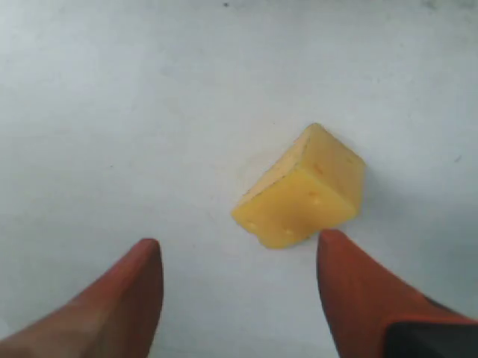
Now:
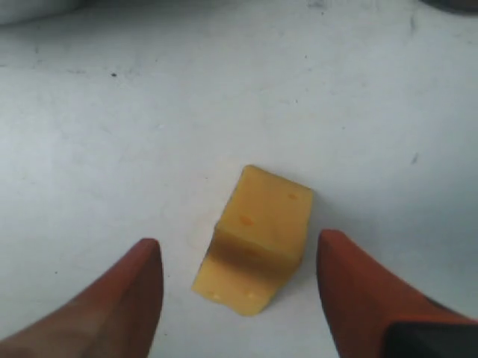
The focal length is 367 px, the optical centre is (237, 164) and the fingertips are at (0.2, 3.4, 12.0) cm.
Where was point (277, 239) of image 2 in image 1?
[341, 191]
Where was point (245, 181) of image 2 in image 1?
[314, 136]
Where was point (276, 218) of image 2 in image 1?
[339, 173]
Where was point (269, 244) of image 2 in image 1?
[334, 193]
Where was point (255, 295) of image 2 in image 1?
[292, 232]
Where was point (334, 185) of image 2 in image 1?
[383, 160]
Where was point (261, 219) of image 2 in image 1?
[329, 171]
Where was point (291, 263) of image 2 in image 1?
[349, 213]
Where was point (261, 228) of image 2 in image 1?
[329, 178]
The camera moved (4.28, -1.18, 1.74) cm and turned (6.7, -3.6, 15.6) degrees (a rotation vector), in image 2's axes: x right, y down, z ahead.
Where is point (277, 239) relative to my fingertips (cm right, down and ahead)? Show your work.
In image 1: (341, 191)
Lens distortion: small
Without the rotation = (341, 191) rotated by (-6.7, 3.6, -15.6) degrees = (377, 202)
Disparity in x = 377 - 277 = 100 px
Pixels from centre = 377 - 237 = 140 px
Depth = (focal length * move right - pixels from centre * move ahead) / disparity = (367 * 4.28 - 140 * 1.74) / 100 = (1570.76 - 243.6) / 100 = 1327.16 / 100 = 13.3 cm
Right of the camera = (x - centre x) * depth / focal length = (277 - 237) * 13.3 / 367 = 1.4 cm
Down from the camera = (y - centre y) * depth / focal length = (239 - 164) * 13.3 / 367 = 2.7 cm
Offset = (right, down, depth) - fingertips = (1.4, 2.7, 13.3) - (0.2, 3.4, 12.0) = (1.2, -0.7, 1.3) cm
If I closed now, would that point be between the fingertips? maybe
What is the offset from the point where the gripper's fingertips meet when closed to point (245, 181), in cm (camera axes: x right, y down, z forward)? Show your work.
In image 1: (314, 136)
Lens distortion: small
Without the rotation = (314, 136) rotated by (-6.7, 3.6, -15.6) degrees = (333, 155)
Disparity in x = 333 - 245 = 88 px
Pixels from centre = 333 - 237 = 96 px
Depth = (focal length * move right - pixels from centre * move ahead) / disparity = (367 * 4.28 - 96 * 1.74) / 88 = (1570.76 - 167.04) / 88 = 1403.72 / 88 = 16.0 cm
Right of the camera = (x - centre x) * depth / focal length = (245 - 237) * 16.0 / 367 = 0.3 cm
Down from the camera = (y - centre y) * depth / focal length = (181 - 164) * 16.0 / 367 = 0.7 cm
Offset = (right, down, depth) - fingertips = (0.3, 0.7, 16.0) - (0.2, 3.4, 12.0) = (0.1, -2.7, 4.0) cm
If I closed now, would that point be between the fingertips? no
